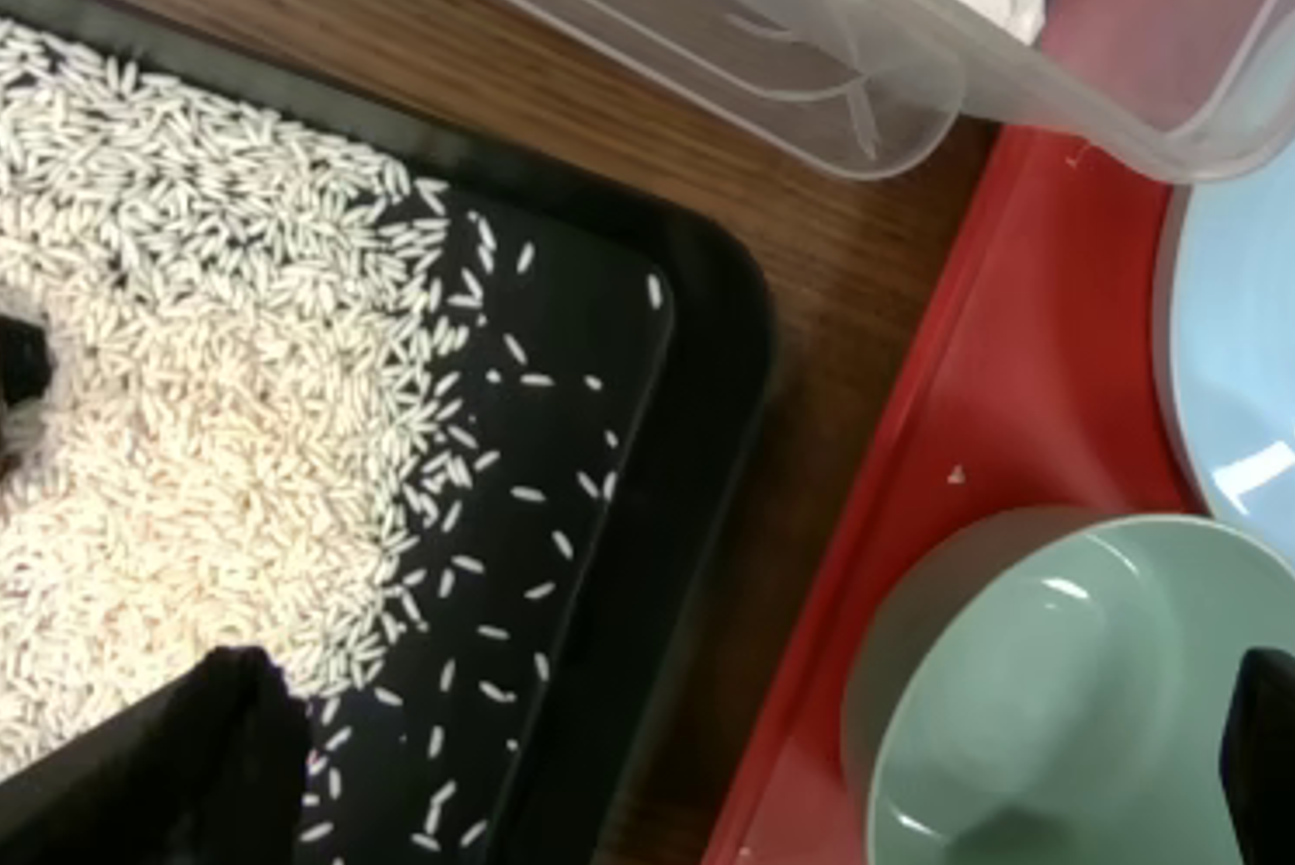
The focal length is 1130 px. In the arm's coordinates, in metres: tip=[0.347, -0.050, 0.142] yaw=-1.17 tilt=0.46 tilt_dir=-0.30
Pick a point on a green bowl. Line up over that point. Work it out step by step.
Green bowl: pixel (1060, 637)
Where the gripper would land: (545, 392)
Offset right in the picture ≈ 0.127 m
Offset up in the picture ≈ -0.069 m
Picture right, in the arm's axes = (cos(yaw), sin(yaw)) = (cos(-1.17), sin(-1.17)) = (0.390, -0.921)
Picture up, in the arm's axes = (-sin(yaw), cos(yaw)) = (0.921, 0.390)
Move = offset right × picture right + offset up × picture up = 0.127 × (0.390, -0.921) + (-0.069) × (0.921, 0.390) = (-0.014, -0.144) m
New position = tip + move = (0.347, -0.050) + (-0.014, -0.144) = (0.333, -0.194) m
Distance to move = √((-0.014)² + (-0.144)²) = 0.145 m
Lined up to begin with (within 0.02 m)? 0.145 ≥ 0.02, so no
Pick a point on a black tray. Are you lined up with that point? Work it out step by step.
Black tray: pixel (682, 356)
Where the gripper would land: (545, 392)
Offset right in the picture ≈ 0.029 m
Offset up in the picture ≈ 0.006 m
Picture right, in the arm's axes = (cos(yaw), sin(yaw)) = (cos(-1.17), sin(-1.17)) = (0.390, -0.921)
Picture up, in the arm's axes = (-sin(yaw), cos(yaw)) = (0.921, 0.390)
Move = offset right × picture right + offset up × picture up = 0.029 × (0.390, -0.921) + 0.006 × (0.921, 0.390) = (0.017, -0.024) m
New position = tip + move = (0.347, -0.050) + (0.017, -0.024) = (0.364, -0.074) m
Distance to move = √(0.017² + (-0.024)²) = 0.029 m
Lined up (within 0.02 m)? 0.029 ≥ 0.02, so no
